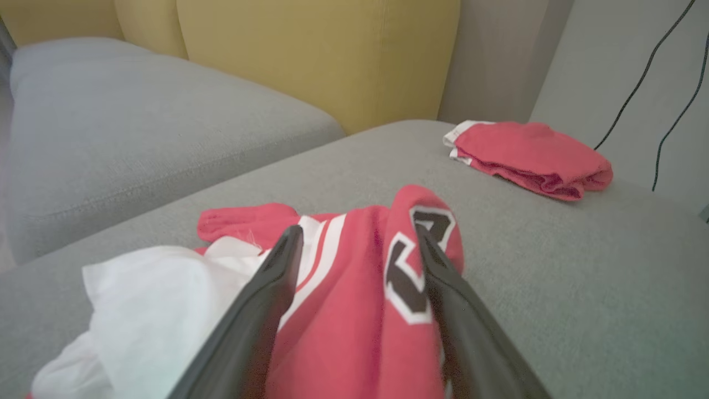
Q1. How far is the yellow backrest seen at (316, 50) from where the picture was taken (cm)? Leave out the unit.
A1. 61.5

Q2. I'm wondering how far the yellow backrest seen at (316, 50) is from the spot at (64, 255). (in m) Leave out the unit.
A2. 0.598

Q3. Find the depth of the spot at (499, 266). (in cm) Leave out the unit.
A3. 19.9

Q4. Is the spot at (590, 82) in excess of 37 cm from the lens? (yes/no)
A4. yes

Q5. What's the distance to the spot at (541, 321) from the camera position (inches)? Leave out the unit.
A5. 6.5

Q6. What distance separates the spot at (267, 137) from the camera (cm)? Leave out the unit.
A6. 47.3

